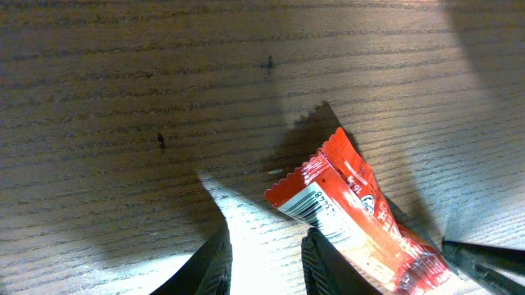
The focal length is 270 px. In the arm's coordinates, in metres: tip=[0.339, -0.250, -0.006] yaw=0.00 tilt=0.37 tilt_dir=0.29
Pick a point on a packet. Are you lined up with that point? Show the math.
Packet: at (329, 195)
Spot straight below the gripper: (257, 233)
Error right in the picture ≈ 0.019 m
Error up in the picture ≈ 0.021 m
Picture right, in the arm's axes = (cos(yaw), sin(yaw)) = (cos(0.00), sin(0.00)) = (1.000, 0.000)
Picture up, in the arm's axes = (-sin(yaw), cos(yaw)) = (0.000, 1.000)
Move = error right × picture right + error up × picture up = 0.019 × (1.000, 0.000) + 0.021 × (0.000, 1.000) = (0.019, 0.021) m
New position = tip + move = (0.339, -0.250) + (0.019, 0.021) = (0.358, -0.229) m
Distance to move = √(0.019² + 0.021²) = 0.028 m
Lined up (within 0.02 m)? 0.028 ≥ 0.02, so no
